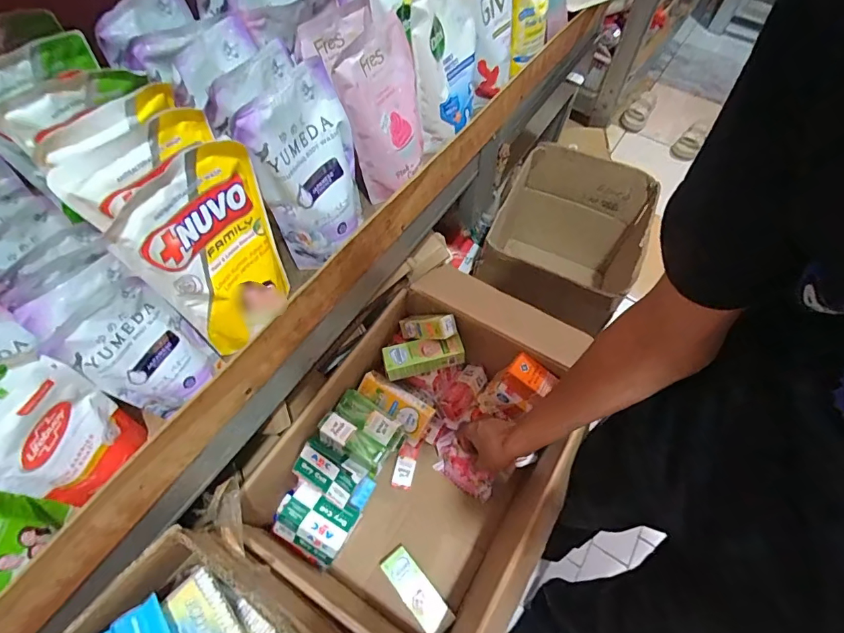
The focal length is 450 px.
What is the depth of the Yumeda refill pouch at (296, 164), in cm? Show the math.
Edge pixels: (265, 90), (341, 247)
Actual span ≈ 18.5 cm
Apparent span = √((341 - 265)² + (247 - 90)²) = 174 px
Distance = focal length · actual span / apparent span = 450 · 18.5 / 174 = 47.8 cm
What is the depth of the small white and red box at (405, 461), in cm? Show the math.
Edge pixels: (410, 440), (399, 488)
Actual span ≈ 8.0 cm
Apparent span = √((410 - 399)² + (488 - 440)²) = 49 px
Distance = focal length · actual span / apparent span = 450 · 8.0 / 49 = 73.5 cm
